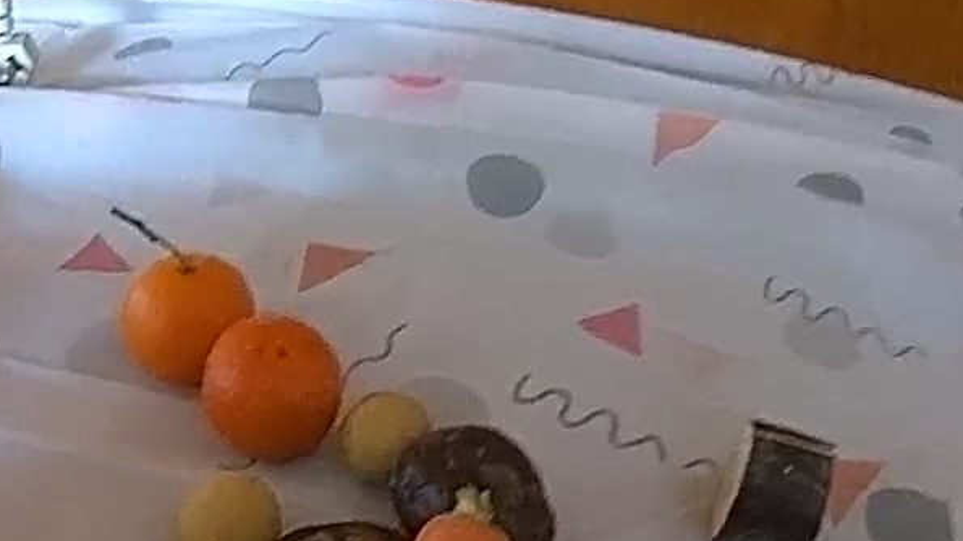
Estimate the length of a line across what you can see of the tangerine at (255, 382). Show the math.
Physical size ≈ 3.7 cm
Opposite edges: (205, 370), (338, 403)
Size in pixels = √((338 − 205)² + (403 − 370)²) = 137 px
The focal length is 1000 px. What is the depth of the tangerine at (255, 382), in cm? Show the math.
Depth = focal length × physical size ÷ size in pixels = 1000 × 3.7 ÷ 137 = 27.0 cm
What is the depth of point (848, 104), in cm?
46.6
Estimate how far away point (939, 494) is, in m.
0.283
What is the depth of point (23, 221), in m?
0.355
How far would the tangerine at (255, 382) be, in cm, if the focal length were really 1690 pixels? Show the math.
Depth = focal length × physical size ÷ size in pixels = 1690 × 3.7 ÷ 137 = 45.6 cm
